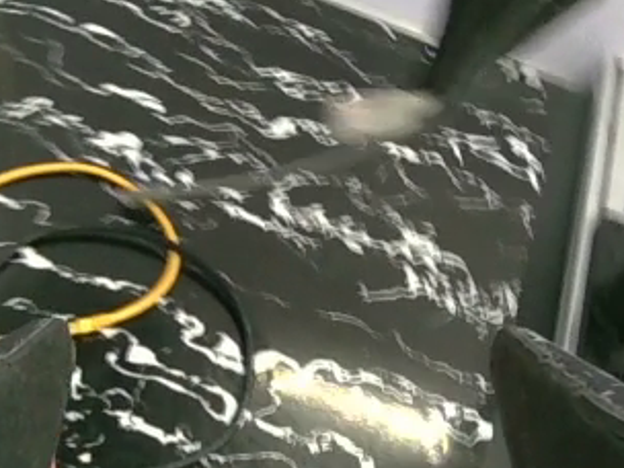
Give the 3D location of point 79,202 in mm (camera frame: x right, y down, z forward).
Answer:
(-180, -24, 613)

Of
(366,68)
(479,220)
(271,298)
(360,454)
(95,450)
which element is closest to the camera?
(95,450)

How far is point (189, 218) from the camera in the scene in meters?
0.627

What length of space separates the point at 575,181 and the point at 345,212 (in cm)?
23.1

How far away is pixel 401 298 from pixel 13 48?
15.46 inches

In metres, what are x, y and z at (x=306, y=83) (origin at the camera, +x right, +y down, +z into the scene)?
(-0.005, -0.138, 0.736)

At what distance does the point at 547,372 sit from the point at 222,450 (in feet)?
1.425

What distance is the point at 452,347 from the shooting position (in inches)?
24.16

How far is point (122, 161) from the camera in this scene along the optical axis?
642 millimetres

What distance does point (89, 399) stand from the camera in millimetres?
530

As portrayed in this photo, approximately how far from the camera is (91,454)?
51.0cm

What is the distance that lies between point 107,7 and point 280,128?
20.2cm

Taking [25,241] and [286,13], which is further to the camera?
[286,13]

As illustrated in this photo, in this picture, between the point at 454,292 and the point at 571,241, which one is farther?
the point at 571,241

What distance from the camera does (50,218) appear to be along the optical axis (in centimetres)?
59.9

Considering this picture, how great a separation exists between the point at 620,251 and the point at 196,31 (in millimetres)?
427

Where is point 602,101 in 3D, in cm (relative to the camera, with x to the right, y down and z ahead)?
(28.9, -13.2, 80.5)

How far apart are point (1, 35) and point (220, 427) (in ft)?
1.301

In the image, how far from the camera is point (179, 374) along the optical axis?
0.553 metres

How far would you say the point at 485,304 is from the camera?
642 mm

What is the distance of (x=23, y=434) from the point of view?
0.125 meters

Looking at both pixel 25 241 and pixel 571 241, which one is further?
pixel 571 241

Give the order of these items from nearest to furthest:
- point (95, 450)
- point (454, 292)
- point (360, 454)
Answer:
point (95, 450) < point (360, 454) < point (454, 292)
